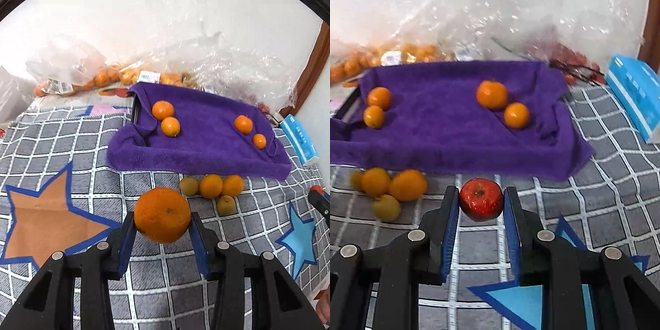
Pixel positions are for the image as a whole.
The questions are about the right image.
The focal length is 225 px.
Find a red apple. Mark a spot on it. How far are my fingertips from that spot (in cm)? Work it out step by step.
Where the fingertips would meet: pixel (483, 198), depth ≈ 12.9 cm
Red apple: pixel (480, 199), depth ≈ 10.3 cm
Forward = object depth - fingertip depth = 10.3 - 12.9 = -2.6 cm
Right of the fingertips ≈ -0.1 cm
Down from the fingertips ≈ -0.7 cm
Straight-line distance = sqrt(forward^2 + right^2 + down^2) = sqrt((-2.6)^2 + (-0.1)^2 + (-0.7)^2) = 2.7 cm
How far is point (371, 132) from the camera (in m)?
0.30
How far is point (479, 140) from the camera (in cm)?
27.8
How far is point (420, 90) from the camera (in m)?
0.37
